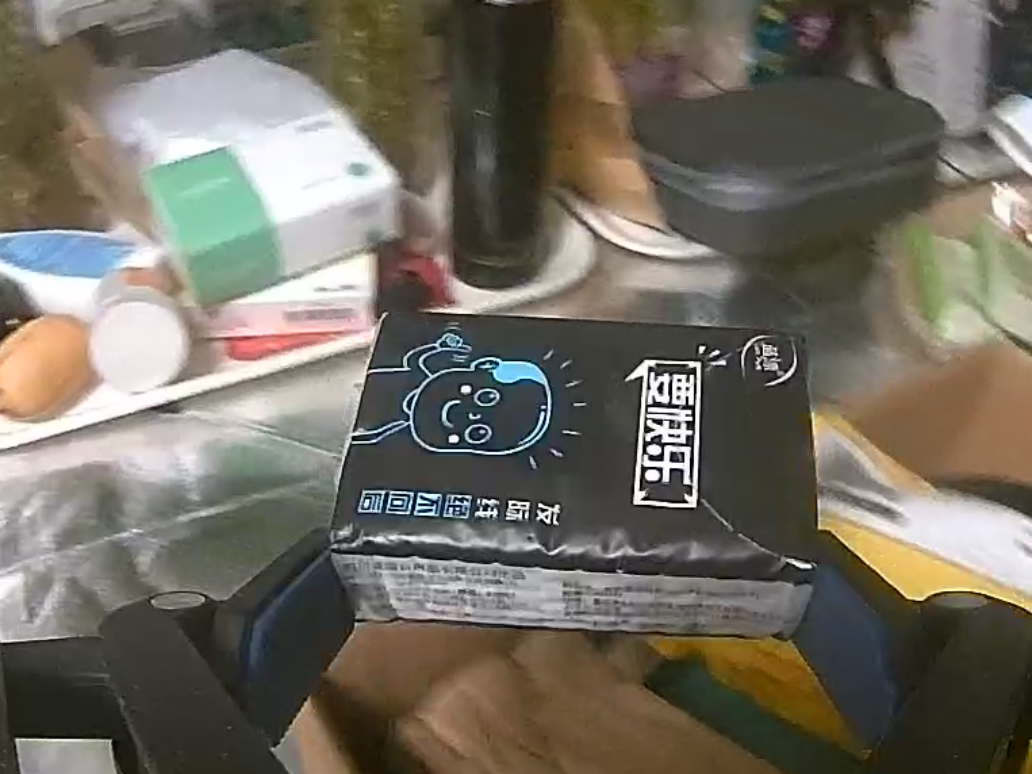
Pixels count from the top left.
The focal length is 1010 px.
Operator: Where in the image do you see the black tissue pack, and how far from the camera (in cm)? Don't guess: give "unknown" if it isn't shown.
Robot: (x=578, y=470), 13.8 cm
